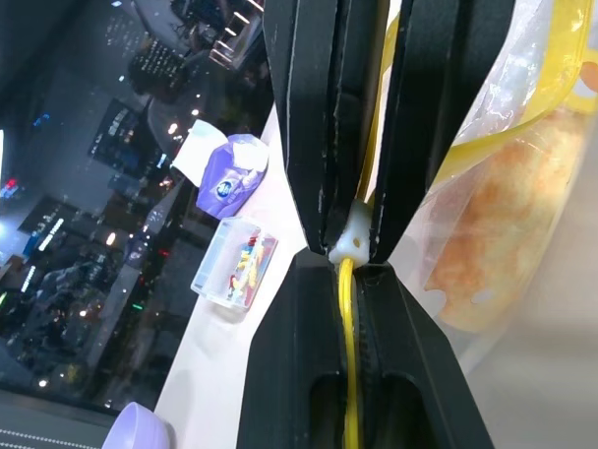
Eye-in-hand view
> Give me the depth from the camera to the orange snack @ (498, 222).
Close to 14.7 centimetres.
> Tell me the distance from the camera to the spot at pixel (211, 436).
Looks like 34.6 centimetres.
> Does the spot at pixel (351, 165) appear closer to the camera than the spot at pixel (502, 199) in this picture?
yes
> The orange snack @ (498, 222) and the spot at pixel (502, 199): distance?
Close to 0.9 centimetres.
